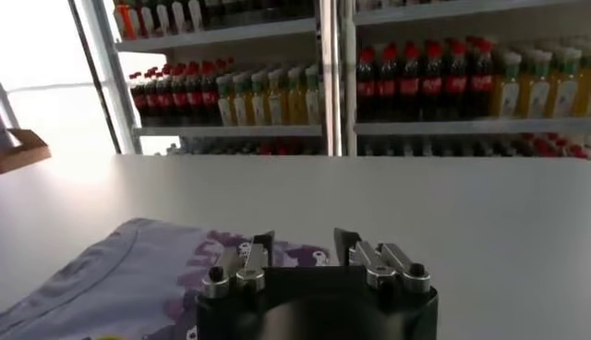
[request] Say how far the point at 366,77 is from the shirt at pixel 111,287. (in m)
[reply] ~0.93 m
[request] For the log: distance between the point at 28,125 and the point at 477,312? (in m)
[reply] Around 3.40 m, point to point.
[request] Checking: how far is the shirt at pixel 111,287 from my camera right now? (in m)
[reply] Estimated at 0.32 m.
